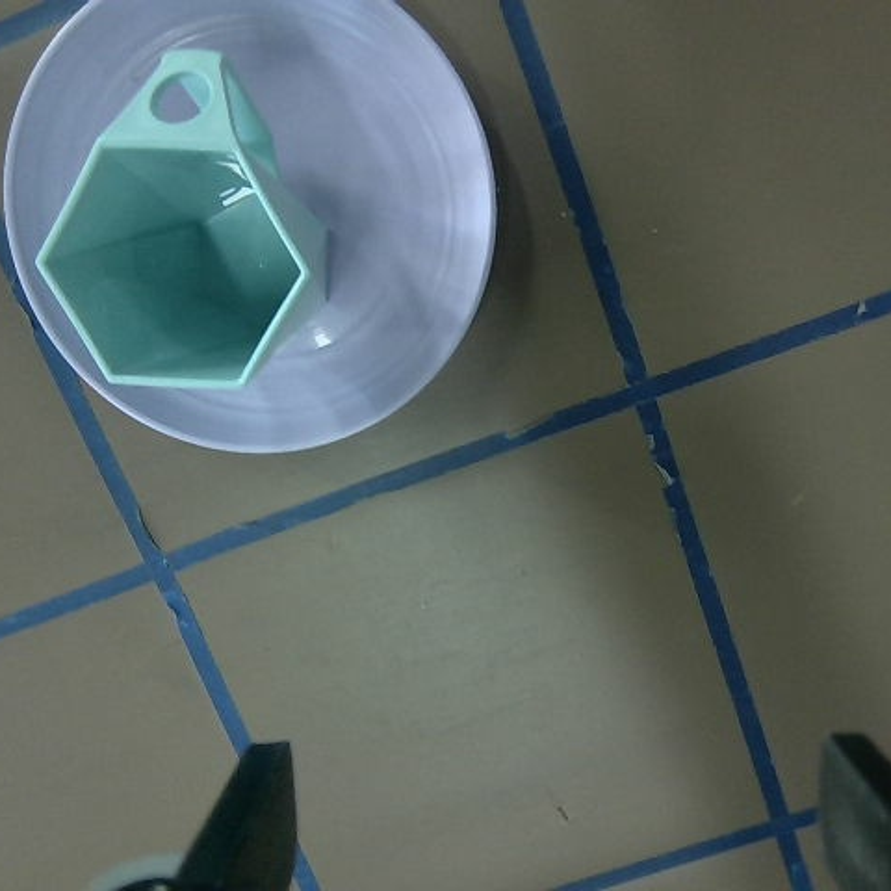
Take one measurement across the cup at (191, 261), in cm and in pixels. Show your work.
Real size: about 8.7 cm
Edge pixels: (107, 126), (259, 368)
Size in the image = sqrt((259 - 107)^2 + (368 - 126)^2) = 286 px
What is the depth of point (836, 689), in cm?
42.3
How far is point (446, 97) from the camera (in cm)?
34.7
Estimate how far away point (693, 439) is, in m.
0.396
